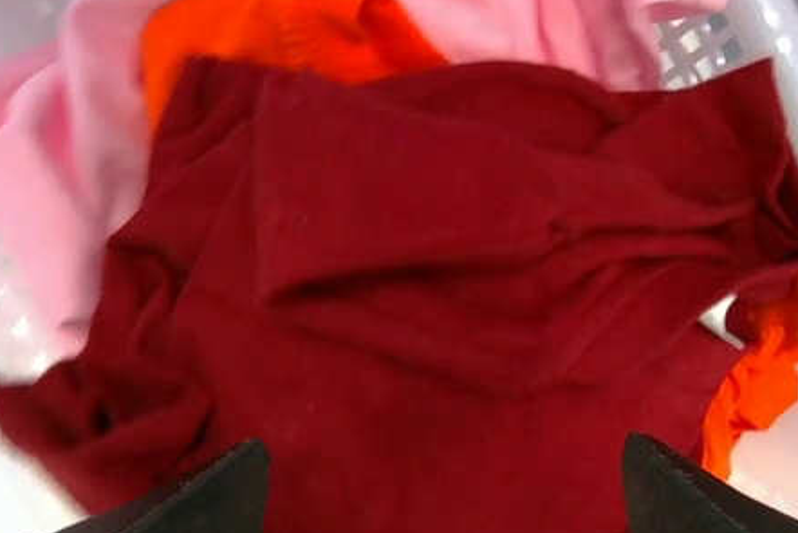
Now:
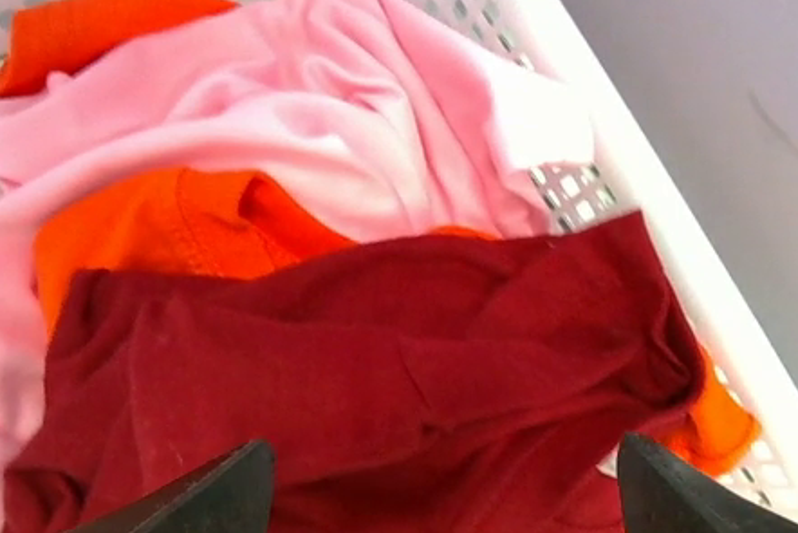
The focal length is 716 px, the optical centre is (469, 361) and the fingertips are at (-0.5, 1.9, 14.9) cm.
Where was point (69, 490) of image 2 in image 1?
[166, 277]
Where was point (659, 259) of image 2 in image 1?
[783, 117]
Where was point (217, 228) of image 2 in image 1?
[333, 35]
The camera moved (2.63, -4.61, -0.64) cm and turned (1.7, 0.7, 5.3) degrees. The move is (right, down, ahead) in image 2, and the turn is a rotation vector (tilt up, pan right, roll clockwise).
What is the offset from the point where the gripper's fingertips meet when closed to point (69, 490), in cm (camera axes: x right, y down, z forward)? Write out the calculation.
Same point in image 1: (166, 277)
Lens distortion: small
Corrected for the turn = (166, 277) rotated by (-1.7, -0.7, -5.3) degrees = (151, 327)
Shift in y = 327 - 490 = -163 px
Pixels from centre = 327 - 361 = -34 px
Depth = (focal length * move down - pixels from centre * move ahead) / shift = (716 * (-4.61) - (-34) * (-0.64)) / (-163) = (-3300.76 - 21.76) / (-163) = -3322.52 / (-163) = 20.4 cm
Right of the camera = (x - centre x) * depth / focal length = (69 - 469) * 20.4 / 716 = -11.4 cm
Down from the camera = (y - centre y) * depth / focal length = (490 - 361) * 20.4 / 716 = 3.7 cm
From the fingertips = (right, down, depth) - fingertips = (-11.4, 3.7, 20.4) - (-0.5, 1.9, 14.9) = (-10.9, 1.8, 5.5) cm
Between the fingers? no
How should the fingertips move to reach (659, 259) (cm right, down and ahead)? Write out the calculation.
Same point in image 1: (783, 117)
Lens distortion: small
Corrected for the turn = (783, 117) rotated by (-1.7, -0.7, -5.3) degrees = (747, 115)
Shift in y = 115 - 259 = -144 px
Pixels from centre = 115 - 361 = -246 px
Depth = (focal length * move down - pixels from centre * move ahead) / shift = (716 * (-4.61) - (-246) * (-0.64)) / (-144) = (-3300.76 - 157.44) / (-144) = -3458.2 / (-144) = 24.0 cm
Right of the camera = (x - centre x) * depth / focal length = (659 - 469) * 24.0 / 716 = 6.4 cm
Down from the camera = (y - centre y) * depth / focal length = (259 - 361) * 24.0 / 716 = -3.4 cm
From the fingertips = (right, down, depth) - fingertips = (6.4, -3.4, 24.0) - (-0.5, 1.9, 14.9) = (6.9, -5.3, 9.1) cm
Between the fingers? no
